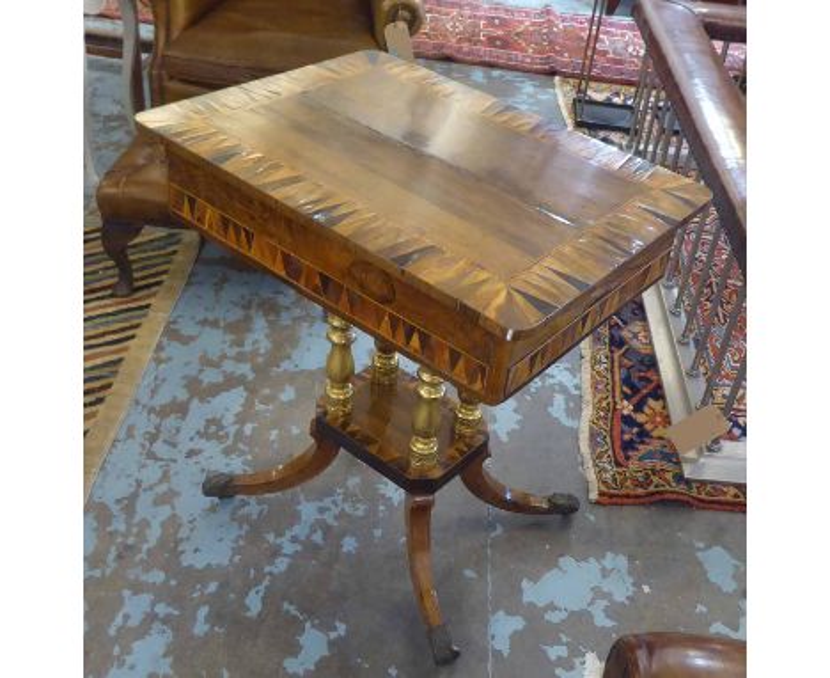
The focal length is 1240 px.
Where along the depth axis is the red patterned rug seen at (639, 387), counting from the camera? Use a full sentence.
The red patterned rug seen at (639, 387) is at a depth of 302.2 centimeters.
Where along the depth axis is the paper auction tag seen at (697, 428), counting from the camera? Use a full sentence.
The paper auction tag seen at (697, 428) is at a depth of 226.6 centimeters.
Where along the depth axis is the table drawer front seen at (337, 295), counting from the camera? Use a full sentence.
The table drawer front seen at (337, 295) is at a depth of 194.0 centimeters.
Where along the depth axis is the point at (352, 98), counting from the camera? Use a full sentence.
The point at (352, 98) is at a depth of 219.0 centimeters.
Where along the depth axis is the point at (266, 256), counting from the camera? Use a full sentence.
The point at (266, 256) is at a depth of 200.8 centimeters.
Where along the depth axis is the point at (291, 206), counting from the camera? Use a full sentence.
The point at (291, 206) is at a depth of 188.2 centimeters.
